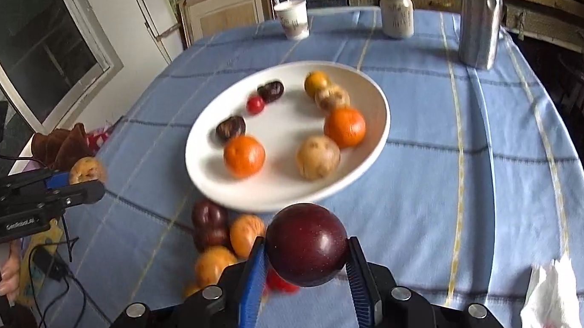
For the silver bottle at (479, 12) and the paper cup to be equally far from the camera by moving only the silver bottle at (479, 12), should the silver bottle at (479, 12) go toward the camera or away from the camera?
away from the camera

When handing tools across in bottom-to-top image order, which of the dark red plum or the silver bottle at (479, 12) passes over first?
the dark red plum

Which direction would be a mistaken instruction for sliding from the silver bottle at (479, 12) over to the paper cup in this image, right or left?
right

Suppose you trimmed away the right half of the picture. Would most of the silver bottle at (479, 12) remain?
no

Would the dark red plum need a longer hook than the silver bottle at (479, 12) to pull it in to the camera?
no

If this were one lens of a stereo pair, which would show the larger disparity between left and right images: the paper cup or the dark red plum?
the dark red plum

